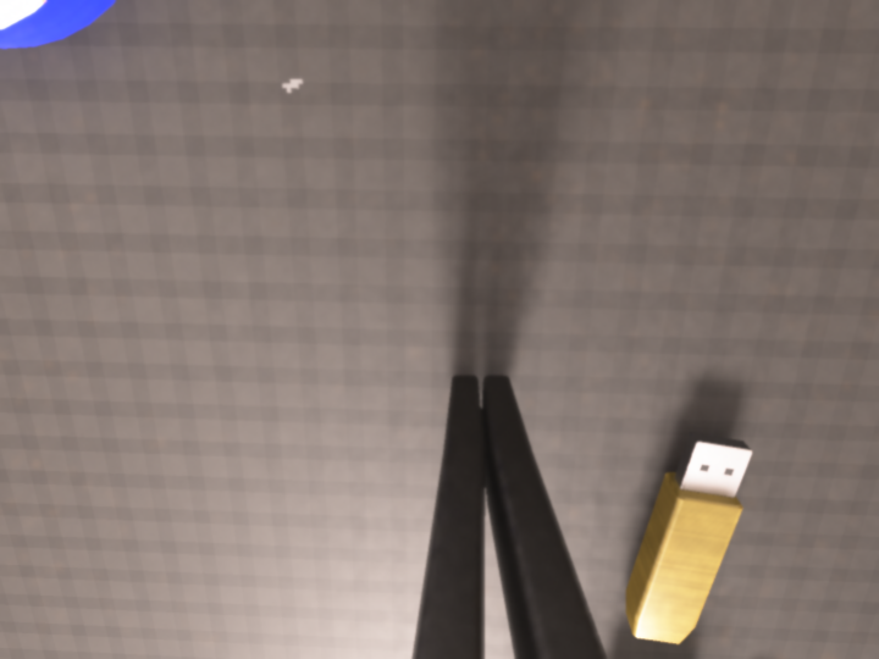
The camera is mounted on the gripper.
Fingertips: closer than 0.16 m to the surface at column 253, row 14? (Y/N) Y
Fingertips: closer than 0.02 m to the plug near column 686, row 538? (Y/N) N
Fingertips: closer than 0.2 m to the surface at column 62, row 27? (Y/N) Y
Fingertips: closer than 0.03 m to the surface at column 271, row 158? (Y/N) N
